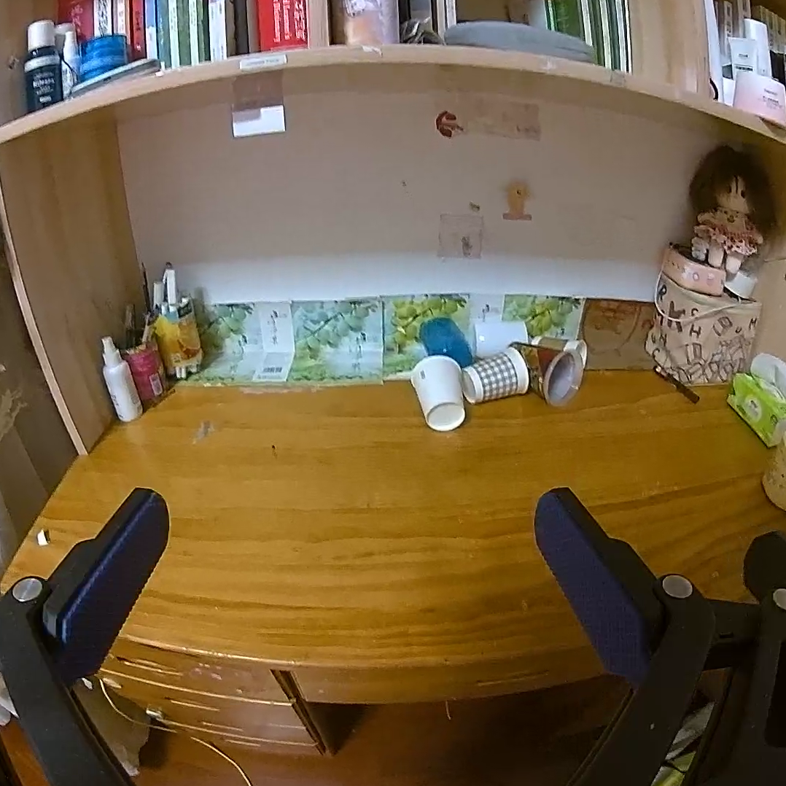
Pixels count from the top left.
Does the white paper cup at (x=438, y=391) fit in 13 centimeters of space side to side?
yes

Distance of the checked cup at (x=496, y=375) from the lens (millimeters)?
596 millimeters

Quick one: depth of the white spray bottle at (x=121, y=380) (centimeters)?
59.3 centimeters

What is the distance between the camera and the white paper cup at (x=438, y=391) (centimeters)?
56.4 centimeters

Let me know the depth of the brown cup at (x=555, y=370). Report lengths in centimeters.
61.0 centimeters

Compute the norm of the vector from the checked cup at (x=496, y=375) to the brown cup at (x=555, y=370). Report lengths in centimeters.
10.0 centimeters

